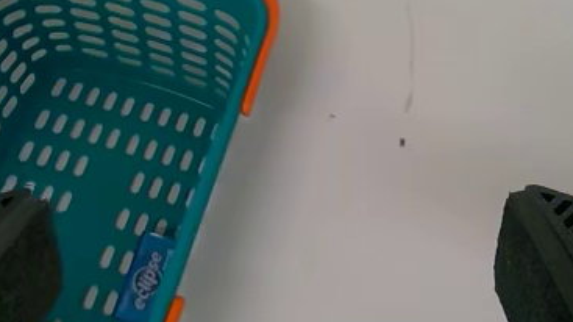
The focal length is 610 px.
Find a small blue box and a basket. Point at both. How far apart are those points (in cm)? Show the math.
Small blue box: pixel (155, 247), depth ≈ 53.2 cm
Basket: pixel (72, 58), depth ≈ 59.6 cm
Offset across the image ≈ 20.1 cm
Depth offset = 59.6 - 53.2 = 6.4 cm
Total distance = sqrt(offset across the image^2 + depth offset^2) = sqrt(20.1^2 + 6.4^2) = 21.1 cm
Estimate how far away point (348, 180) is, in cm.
45.9
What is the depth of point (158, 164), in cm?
58.5
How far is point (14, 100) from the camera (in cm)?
56.3
